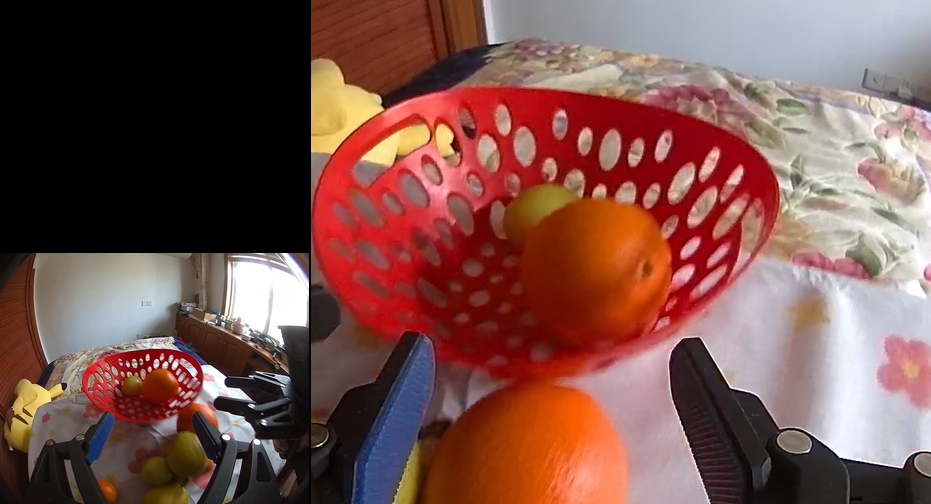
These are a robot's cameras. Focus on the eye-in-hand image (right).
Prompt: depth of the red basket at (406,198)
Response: 0.292 m.

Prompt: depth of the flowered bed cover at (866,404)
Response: 0.248 m.

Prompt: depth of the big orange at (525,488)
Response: 0.148 m.

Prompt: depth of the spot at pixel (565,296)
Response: 0.230 m.

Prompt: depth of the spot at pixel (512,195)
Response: 0.343 m.

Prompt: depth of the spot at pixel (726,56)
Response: 1.933 m.

